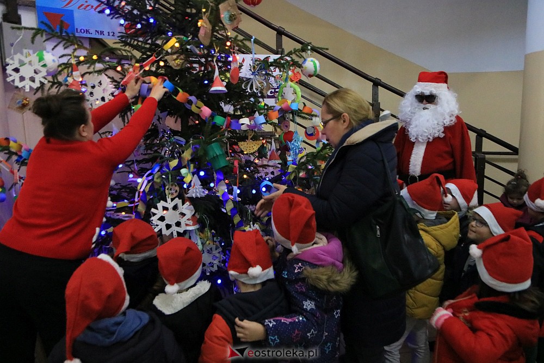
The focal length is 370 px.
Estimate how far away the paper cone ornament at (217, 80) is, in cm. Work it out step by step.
Edges: (214, 62), (225, 92)
Real size ~ 16.4 cm
Size in the image = sqrt((225 - 214)**2 + (92 - 62)**2) = 32 px
Depth = focal length * real size / size in the image = 370 * 16.4 / 32 = 189.6 cm
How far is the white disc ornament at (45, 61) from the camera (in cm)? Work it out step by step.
Edges: (39, 50), (54, 73)
Real size ~ 14.4 cm
Size in the image = sqrt((54 - 39)**2 + (73 - 50)**2) = 27 px
Depth = focal length * real size / size in the image = 370 * 14.4 / 27 = 197.3 cm
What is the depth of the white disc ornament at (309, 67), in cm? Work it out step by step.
Edges: (310, 57), (310, 77)
Real size ~ 12.0 cm
Size in the image = 77 - 57 = 20 px
Depth = focal length * real size / size in the image = 370 * 12.0 / 20 = 222.0 cm
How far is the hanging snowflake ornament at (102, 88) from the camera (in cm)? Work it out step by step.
Edges: (90, 74), (104, 103)
Real size ~ 17.3 cm
Size in the image = sqrt((104 - 90)**2 + (103 - 74)**2) = 32 px
Depth = focal length * real size / size in the image = 370 * 17.3 / 32 = 200.0 cm
